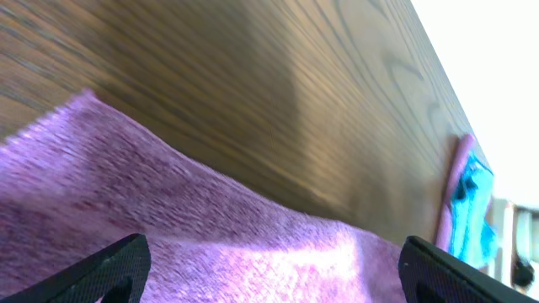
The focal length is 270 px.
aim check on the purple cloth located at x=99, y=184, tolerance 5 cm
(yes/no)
no
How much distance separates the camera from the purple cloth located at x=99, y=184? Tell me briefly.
That's 10.6 cm.
